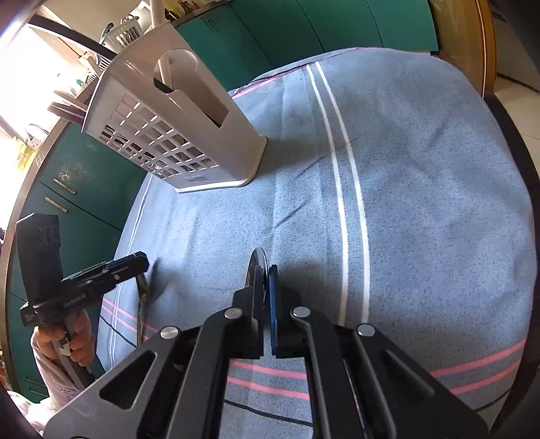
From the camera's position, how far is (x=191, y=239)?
0.20m

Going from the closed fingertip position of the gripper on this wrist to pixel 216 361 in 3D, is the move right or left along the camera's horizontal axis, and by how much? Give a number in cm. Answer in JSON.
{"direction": "left", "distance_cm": 1.7}

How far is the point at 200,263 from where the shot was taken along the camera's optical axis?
18.3 centimetres

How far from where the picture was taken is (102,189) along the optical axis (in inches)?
20.20

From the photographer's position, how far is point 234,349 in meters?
0.07

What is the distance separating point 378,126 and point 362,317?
142 millimetres

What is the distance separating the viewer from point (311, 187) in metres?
0.15

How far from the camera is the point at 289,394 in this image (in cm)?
9.5

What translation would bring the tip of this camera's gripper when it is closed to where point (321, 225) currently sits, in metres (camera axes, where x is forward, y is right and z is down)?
(0.009, 0.036, -0.032)

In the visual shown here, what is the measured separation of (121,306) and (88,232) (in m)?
0.44

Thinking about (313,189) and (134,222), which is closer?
(313,189)

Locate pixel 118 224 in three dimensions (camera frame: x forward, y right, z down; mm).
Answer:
(572, -503, 18)

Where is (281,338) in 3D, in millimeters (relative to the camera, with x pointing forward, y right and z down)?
(69, 5, 45)

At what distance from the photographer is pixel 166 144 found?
0.522 feet

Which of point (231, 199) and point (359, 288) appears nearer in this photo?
point (359, 288)

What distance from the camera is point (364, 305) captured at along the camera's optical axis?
4.05 inches

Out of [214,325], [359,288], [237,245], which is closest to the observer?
[214,325]

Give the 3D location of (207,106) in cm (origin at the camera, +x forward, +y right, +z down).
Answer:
(14.8, -4.9, -9.2)

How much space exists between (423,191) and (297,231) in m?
0.09

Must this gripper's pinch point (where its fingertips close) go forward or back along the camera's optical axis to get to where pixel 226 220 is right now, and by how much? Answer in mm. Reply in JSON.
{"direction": "forward", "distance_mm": 60}

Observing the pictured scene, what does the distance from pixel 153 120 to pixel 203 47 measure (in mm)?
1053

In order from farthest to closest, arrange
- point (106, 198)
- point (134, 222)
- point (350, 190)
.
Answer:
point (106, 198)
point (134, 222)
point (350, 190)

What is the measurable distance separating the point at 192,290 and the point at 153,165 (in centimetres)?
14.2

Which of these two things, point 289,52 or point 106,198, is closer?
point 106,198

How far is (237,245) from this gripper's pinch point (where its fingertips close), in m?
0.05

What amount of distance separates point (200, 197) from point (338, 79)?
0.21m

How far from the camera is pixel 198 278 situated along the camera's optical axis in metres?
0.18
